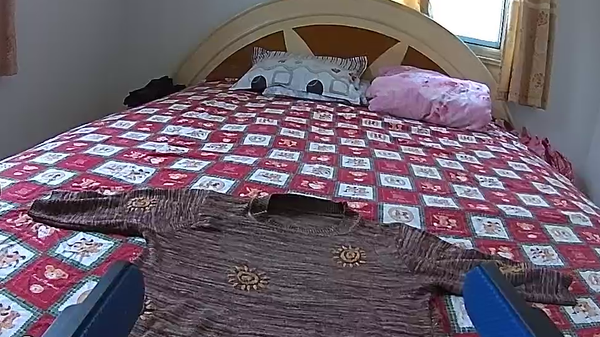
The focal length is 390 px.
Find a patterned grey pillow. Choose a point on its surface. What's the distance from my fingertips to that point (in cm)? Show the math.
Where the fingertips would meet: at (305, 260), depth ~ 12.9 cm
Patterned grey pillow: at (275, 73), depth ~ 179.9 cm
Forward = object depth - fingertip depth = 179.9 - 12.9 = 167.0 cm
Right of the fingertips ~ -12.5 cm
Down from the fingertips ~ -41.7 cm
Total distance = sqrt(forward**2 + right**2 + down**2) = sqrt(167.0**2 + (-12.5)**2 + (-41.7)**2) = 172.6 cm
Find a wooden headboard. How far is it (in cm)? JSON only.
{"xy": [321, 22], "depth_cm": 196.1}
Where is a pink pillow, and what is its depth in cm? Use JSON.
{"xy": [415, 93], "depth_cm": 161.6}
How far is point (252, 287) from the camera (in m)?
0.473
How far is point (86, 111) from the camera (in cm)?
202.0
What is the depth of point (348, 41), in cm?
196.4
